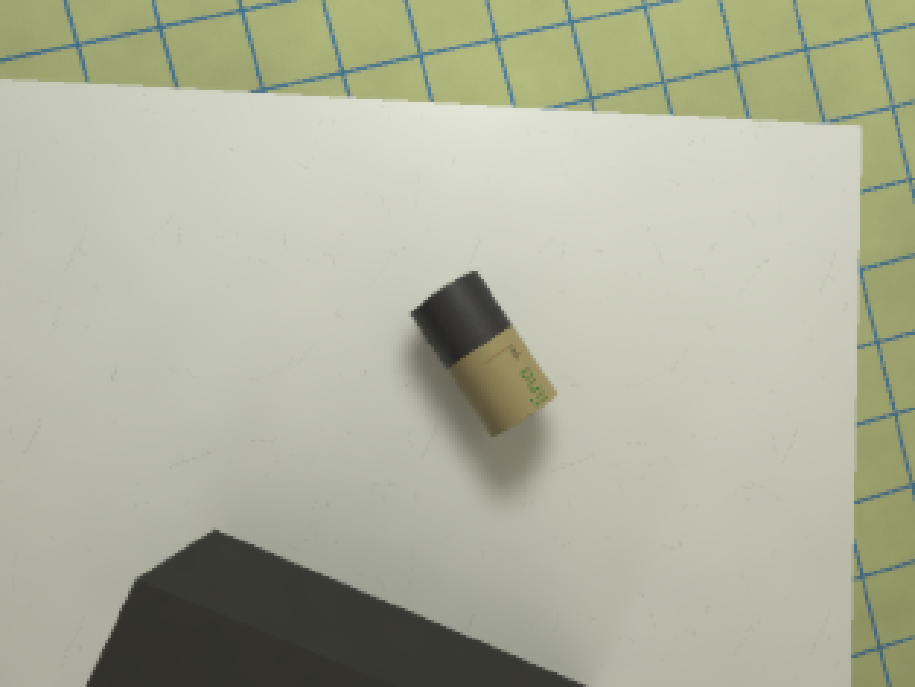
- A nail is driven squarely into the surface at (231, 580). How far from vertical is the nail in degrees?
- 90°
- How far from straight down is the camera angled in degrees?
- 6°
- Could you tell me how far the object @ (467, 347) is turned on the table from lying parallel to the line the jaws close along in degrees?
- 56°
